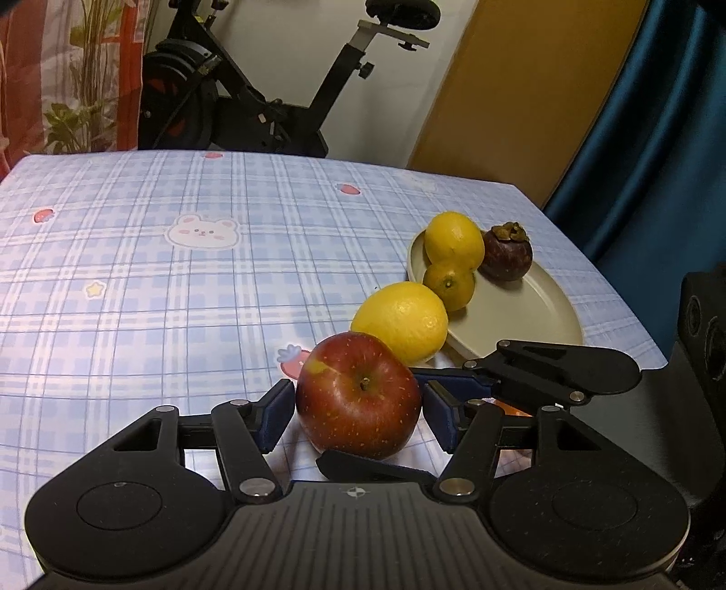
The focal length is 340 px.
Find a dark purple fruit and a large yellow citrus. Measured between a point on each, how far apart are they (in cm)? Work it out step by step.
Dark purple fruit: pixel (507, 248), depth ≈ 30.4 cm
Large yellow citrus: pixel (407, 316), depth ≈ 20.1 cm
Offset across the image ≈ 13.2 cm
Depth offset = 30.4 - 20.1 = 10.3 cm
Total distance = √(offset across the image² + depth offset²) = √(13.2² + 10.3²) = 16.7 cm
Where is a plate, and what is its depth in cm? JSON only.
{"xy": [530, 308], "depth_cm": 32.5}
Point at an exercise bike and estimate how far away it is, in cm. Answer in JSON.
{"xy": [182, 113], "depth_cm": 87.8}
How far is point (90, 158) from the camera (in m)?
0.303
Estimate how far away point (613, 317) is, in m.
0.391
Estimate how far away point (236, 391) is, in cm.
18.7
